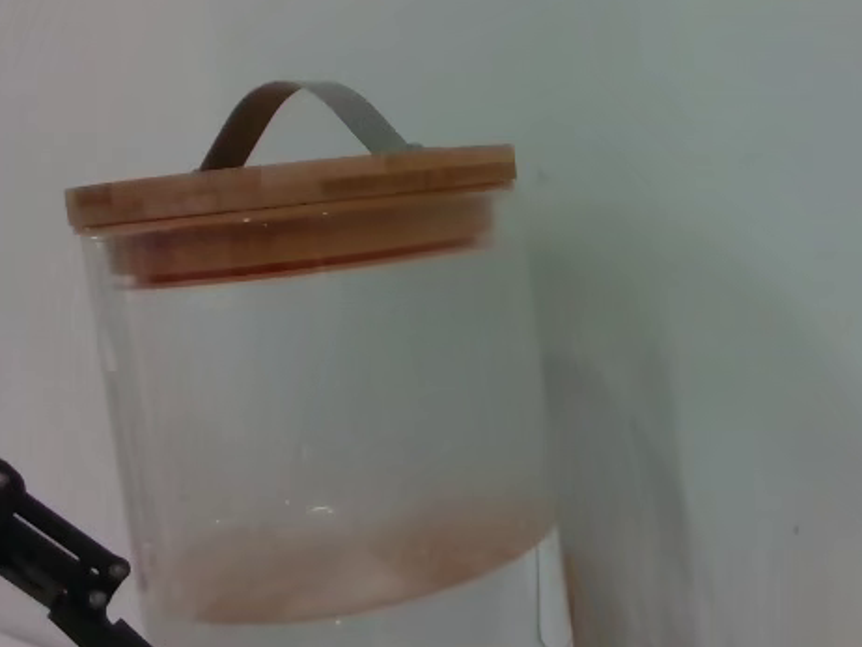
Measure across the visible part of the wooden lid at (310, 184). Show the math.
Real size ~ 14.3 cm
Endpoints: (67, 213), (514, 160)
Apparent size = sqrt((514 - 67)**2 + (213 - 160)**2) = 450 px
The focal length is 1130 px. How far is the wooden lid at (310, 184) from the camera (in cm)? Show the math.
Depth = focal length * real size / apparent size = 1130 * 14.3 / 450 = 35.9 cm
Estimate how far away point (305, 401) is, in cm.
36.2
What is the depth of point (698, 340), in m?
0.456
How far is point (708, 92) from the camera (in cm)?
43.4
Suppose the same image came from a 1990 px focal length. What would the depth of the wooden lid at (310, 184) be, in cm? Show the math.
Depth = focal length * real size / apparent size = 1990 * 14.3 / 450 = 63.2 cm
